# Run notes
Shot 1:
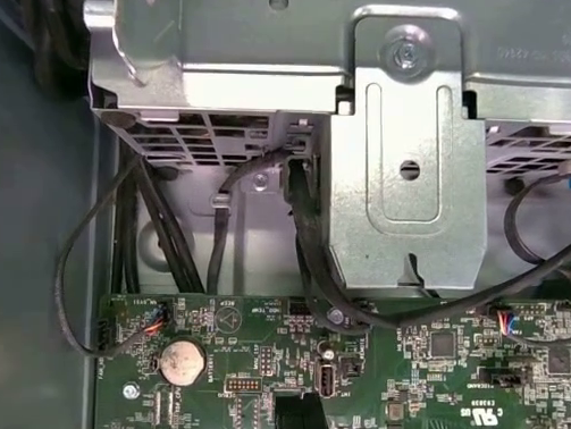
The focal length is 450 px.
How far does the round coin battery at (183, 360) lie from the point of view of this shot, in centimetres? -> 20
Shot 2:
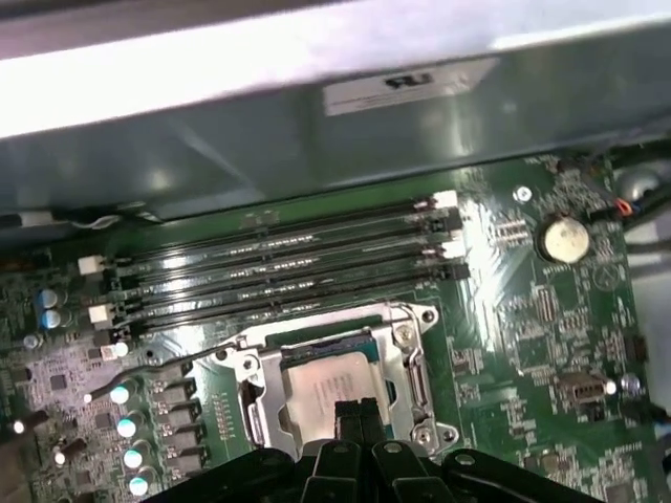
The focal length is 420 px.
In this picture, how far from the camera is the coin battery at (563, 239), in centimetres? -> 18
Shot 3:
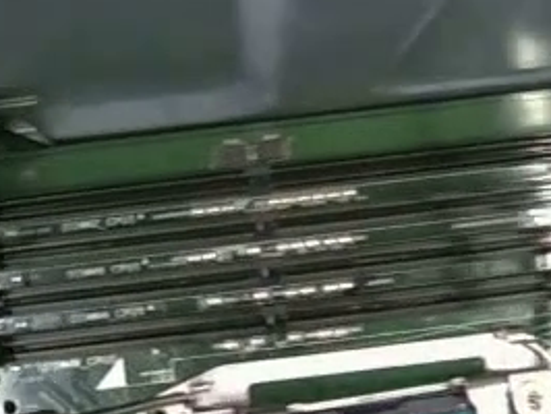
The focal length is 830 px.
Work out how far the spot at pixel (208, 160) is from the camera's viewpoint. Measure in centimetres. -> 18
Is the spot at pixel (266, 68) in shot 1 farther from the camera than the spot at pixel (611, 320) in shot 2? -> no
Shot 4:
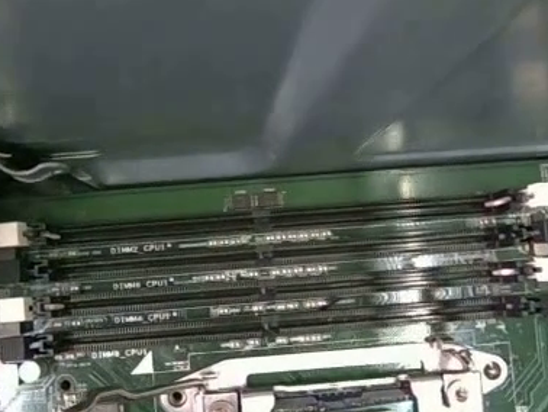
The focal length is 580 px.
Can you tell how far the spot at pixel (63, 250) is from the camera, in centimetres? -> 16
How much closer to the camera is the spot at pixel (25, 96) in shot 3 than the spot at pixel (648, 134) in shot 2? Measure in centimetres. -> 4
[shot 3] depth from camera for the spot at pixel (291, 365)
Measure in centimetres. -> 18
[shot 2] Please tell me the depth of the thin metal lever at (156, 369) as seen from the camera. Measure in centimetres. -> 18
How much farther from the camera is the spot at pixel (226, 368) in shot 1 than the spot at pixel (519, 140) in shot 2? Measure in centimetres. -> 6
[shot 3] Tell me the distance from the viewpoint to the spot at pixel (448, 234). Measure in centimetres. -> 18
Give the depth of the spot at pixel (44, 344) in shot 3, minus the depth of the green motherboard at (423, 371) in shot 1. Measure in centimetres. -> -3
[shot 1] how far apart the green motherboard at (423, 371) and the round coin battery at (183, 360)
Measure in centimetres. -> 11
